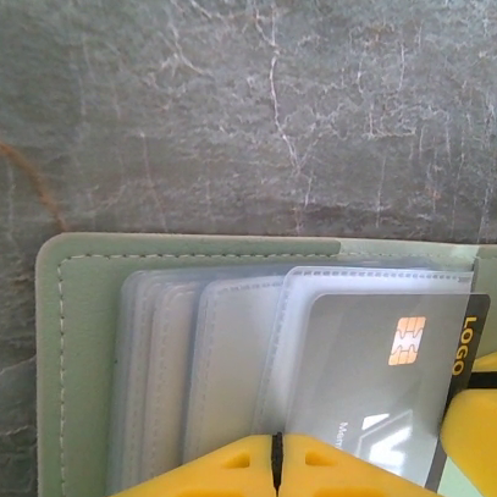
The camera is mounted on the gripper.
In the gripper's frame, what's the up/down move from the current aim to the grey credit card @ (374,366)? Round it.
1 centimeter up
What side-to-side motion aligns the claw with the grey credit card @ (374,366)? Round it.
2 centimeters to the right
